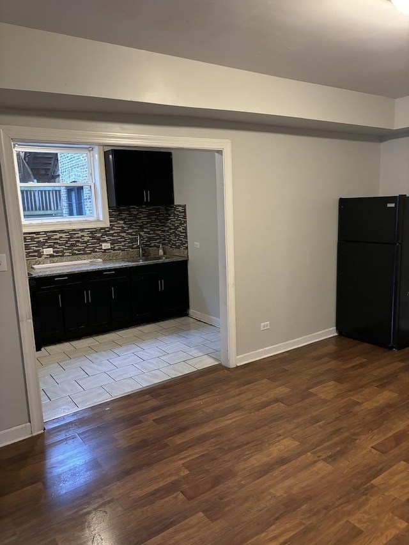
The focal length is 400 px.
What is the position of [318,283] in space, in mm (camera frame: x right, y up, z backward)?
(1308, -125, -4625)

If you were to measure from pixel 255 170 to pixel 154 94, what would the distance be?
1419 millimetres

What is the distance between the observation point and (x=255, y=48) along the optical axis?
8.96 feet

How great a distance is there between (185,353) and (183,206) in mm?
2242

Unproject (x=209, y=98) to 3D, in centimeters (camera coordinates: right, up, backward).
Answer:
(4, 133, -308)

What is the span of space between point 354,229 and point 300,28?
2.55m

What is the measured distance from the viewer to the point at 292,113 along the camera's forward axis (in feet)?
11.7

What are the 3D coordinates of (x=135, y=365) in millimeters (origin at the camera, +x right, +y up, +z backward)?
(-707, -960, -4148)

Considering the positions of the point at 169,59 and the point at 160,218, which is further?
the point at 160,218

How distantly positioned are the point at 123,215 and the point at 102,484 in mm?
4087

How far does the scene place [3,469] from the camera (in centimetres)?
258

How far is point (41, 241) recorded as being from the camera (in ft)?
17.0

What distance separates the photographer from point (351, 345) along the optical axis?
14.7 ft

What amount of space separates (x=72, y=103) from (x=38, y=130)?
312 mm

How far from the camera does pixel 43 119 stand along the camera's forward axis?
2836 mm

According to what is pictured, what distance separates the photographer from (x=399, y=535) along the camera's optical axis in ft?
6.37

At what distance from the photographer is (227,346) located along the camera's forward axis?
13.1 feet

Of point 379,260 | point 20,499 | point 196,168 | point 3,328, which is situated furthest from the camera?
point 196,168

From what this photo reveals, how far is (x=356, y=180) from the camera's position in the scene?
4816mm

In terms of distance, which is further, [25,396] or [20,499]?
[25,396]

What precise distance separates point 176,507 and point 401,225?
3.35m

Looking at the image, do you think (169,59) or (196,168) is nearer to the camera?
(169,59)

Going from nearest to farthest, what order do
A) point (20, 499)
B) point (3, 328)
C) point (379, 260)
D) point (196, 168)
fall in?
1. point (20, 499)
2. point (3, 328)
3. point (379, 260)
4. point (196, 168)
